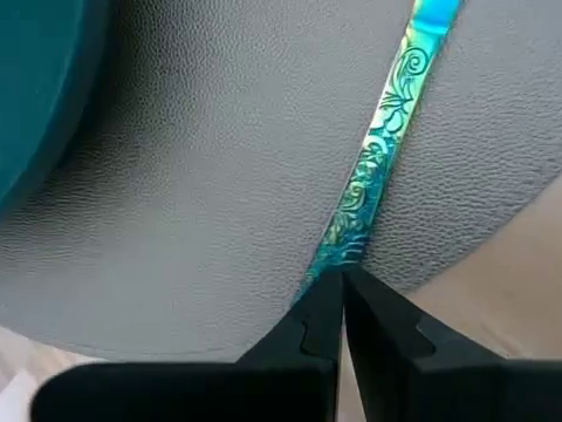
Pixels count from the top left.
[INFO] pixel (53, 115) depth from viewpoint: 12.2 cm.
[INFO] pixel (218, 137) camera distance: 13.3 cm.
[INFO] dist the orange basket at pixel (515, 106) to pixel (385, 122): Not in frame.
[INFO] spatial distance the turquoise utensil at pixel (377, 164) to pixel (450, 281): 4.2 cm.
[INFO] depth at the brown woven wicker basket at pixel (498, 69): Brown woven wicker basket not visible.
